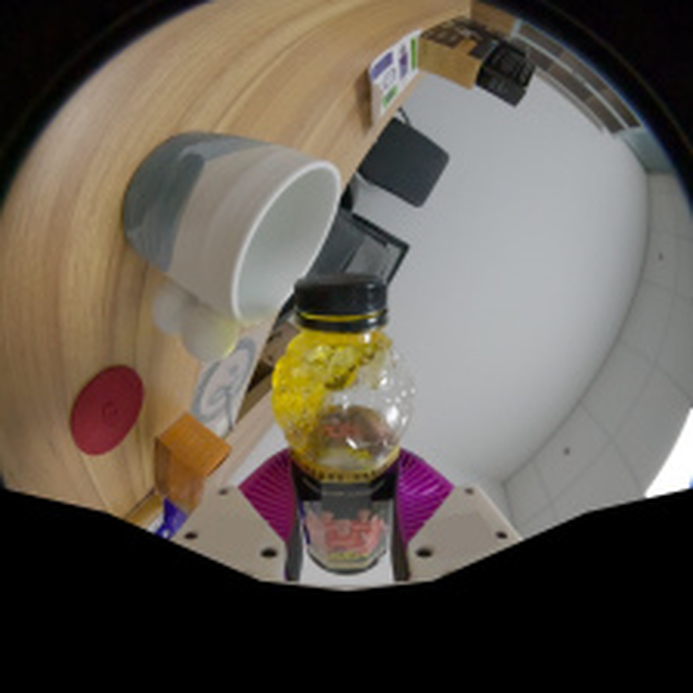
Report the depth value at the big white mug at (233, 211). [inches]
approximately 3.0 inches
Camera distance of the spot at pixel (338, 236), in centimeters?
approximately 93.4 centimeters
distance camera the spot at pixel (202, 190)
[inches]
approximately 3.0 inches
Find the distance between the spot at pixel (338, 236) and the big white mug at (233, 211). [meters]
approximately 0.926 meters
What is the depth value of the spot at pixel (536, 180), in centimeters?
approximately 107.4 centimeters
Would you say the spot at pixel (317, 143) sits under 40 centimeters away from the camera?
yes
